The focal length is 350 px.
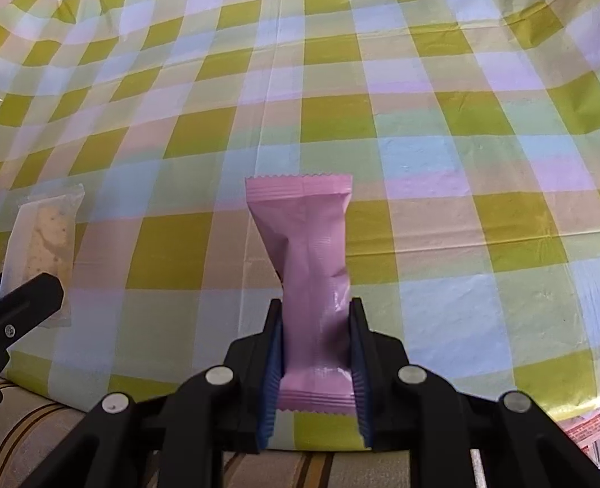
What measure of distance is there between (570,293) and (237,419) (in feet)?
0.644

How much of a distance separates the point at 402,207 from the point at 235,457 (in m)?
0.171

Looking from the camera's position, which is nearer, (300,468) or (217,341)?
(300,468)

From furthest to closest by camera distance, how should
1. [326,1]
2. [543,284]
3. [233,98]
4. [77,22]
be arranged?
[77,22]
[326,1]
[233,98]
[543,284]

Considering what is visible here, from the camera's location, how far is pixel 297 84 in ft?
0.937

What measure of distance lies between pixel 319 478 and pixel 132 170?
257mm

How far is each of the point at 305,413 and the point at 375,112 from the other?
218 mm

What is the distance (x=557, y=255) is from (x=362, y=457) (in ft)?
0.538

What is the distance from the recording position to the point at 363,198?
21.4 cm

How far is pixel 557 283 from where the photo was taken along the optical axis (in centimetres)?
16.4

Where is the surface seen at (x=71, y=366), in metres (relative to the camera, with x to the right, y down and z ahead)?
(-0.152, 0.083, 0.184)

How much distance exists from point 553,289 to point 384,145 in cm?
15.1

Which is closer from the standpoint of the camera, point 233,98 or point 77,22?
point 233,98

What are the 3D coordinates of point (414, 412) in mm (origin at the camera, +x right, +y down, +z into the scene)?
(26, 39, 70)

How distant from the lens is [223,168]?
0.245 meters

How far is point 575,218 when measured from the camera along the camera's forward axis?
7.14 inches

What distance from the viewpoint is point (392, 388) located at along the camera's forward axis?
0.251ft

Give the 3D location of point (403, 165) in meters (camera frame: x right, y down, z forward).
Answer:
(0.070, -0.053, 0.224)

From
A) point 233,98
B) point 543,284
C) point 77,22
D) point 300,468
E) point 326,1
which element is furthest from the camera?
point 77,22

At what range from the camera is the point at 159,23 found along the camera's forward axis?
393 mm

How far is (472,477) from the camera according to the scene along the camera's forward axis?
0.045 meters

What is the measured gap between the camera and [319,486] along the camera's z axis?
0.125m

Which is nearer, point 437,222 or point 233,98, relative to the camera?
point 437,222
